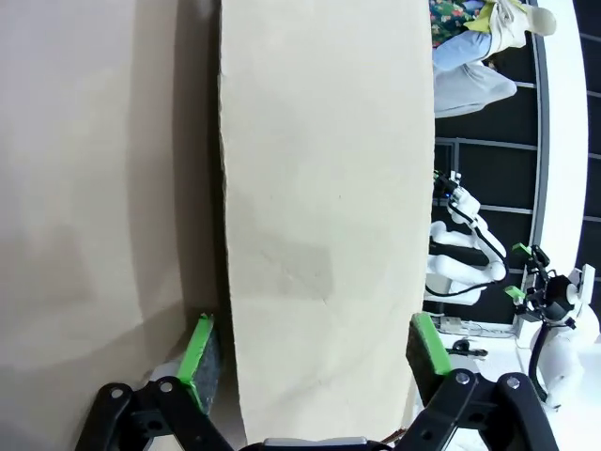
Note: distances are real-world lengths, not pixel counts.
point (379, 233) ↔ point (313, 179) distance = 2 inches.
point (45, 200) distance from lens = 3 inches.
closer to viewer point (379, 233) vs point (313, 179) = Point (313, 179).
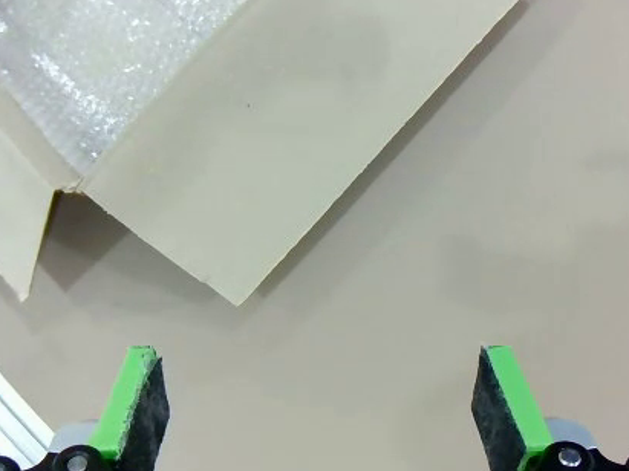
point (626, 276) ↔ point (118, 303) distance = 15 inches.
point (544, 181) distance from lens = 15 inches.
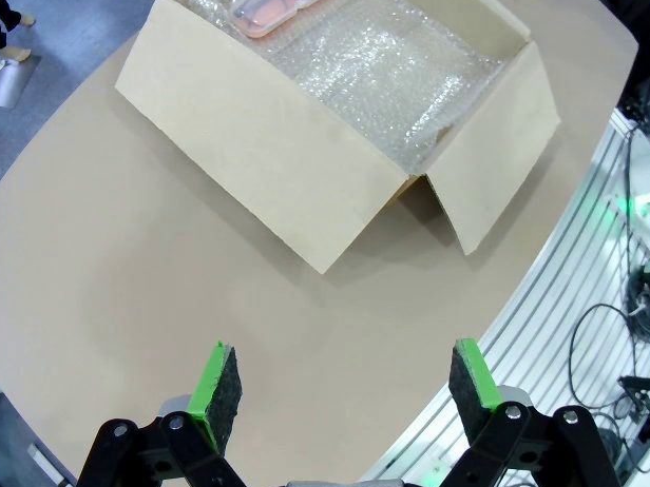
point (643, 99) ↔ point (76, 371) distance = 60 inches.
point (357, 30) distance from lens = 17 inches.
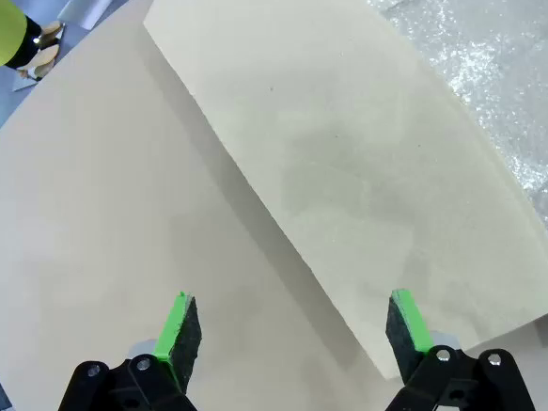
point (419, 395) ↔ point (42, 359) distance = 14 inches.
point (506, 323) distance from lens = 5 inches.
